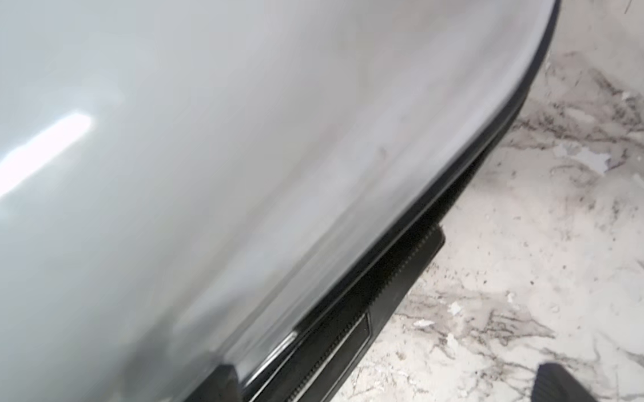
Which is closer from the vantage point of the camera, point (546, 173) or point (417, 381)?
point (546, 173)

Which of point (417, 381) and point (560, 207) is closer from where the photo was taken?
point (560, 207)

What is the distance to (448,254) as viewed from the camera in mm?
238

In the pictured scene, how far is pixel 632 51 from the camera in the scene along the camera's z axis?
204 millimetres

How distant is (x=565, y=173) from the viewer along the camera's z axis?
216mm

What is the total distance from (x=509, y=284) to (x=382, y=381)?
99 millimetres

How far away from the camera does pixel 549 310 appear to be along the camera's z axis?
0.719 ft

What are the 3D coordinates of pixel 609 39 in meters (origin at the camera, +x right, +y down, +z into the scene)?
(0.176, -0.092, 0.208)

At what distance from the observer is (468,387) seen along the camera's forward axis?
0.766 ft

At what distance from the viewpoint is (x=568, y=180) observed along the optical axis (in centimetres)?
21.6

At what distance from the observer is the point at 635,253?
0.20 meters

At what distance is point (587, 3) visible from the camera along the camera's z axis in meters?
0.21

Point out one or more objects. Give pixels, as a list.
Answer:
- zippers (319, 364)

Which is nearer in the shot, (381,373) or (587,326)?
(587,326)

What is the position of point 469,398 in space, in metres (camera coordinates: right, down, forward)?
(0.091, 0.112, 0.233)

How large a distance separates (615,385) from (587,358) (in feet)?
0.06

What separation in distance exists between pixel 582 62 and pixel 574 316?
0.14 metres
